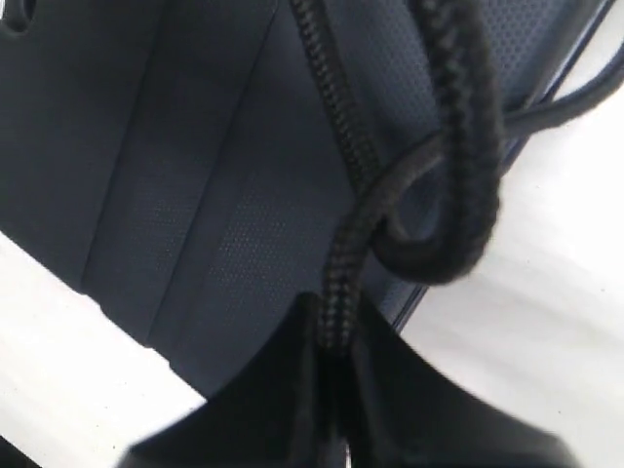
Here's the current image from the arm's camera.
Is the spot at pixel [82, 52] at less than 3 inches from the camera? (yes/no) no
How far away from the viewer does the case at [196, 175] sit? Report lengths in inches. I'd say 7.0 inches.
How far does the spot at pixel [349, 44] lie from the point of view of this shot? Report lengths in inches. It's 5.7 inches away.
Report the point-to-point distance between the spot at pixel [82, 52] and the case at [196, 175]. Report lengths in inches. They're about 2.7 inches apart.
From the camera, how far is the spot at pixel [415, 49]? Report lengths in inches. Around 5.4 inches.
